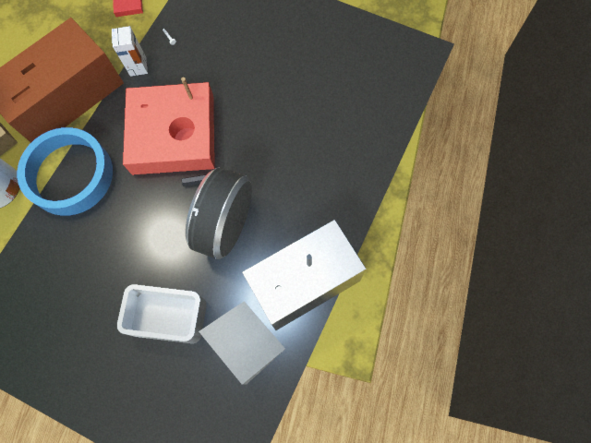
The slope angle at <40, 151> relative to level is 90°.
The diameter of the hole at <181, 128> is 2.8cm.
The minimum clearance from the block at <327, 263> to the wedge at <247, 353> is 0.4cm.
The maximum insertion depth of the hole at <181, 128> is 2.5cm.
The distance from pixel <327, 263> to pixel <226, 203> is 10.5cm.
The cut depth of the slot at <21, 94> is 0.3cm.
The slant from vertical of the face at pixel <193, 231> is 43°.
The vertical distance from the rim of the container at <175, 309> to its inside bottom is 2.8cm.
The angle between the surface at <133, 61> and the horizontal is 90°.
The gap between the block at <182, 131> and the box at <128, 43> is 3.4cm.
